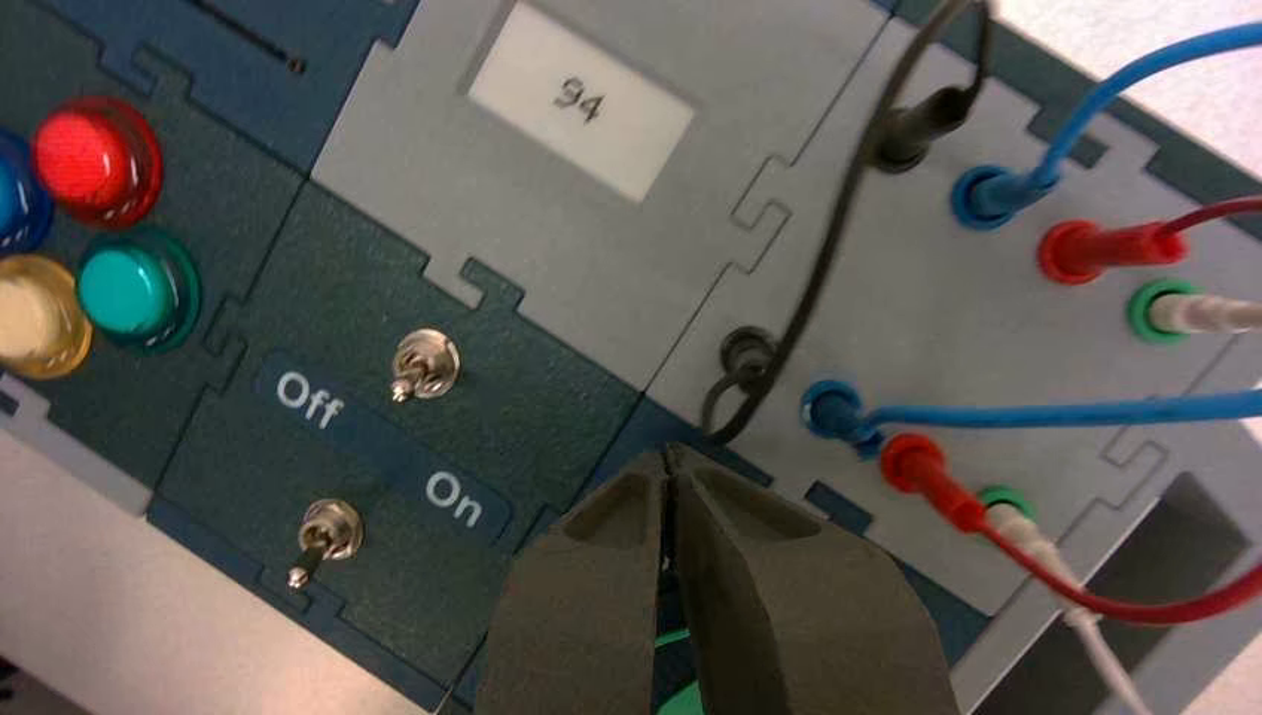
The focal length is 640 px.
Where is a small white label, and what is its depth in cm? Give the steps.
Location: (554, 85)
Edge pixels: (493, 48), (668, 157)
Size in pixels = sqrt((668 - 493)^2 + (157 - 48)^2) = 206 px
Actual size ≈ 4.8 cm
Depth = focal length * actual size / size in pixels = 640 * 4.8 / 206 = 14.9 cm
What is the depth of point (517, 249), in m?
0.151
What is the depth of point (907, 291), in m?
0.141
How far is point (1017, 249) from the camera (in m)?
0.137
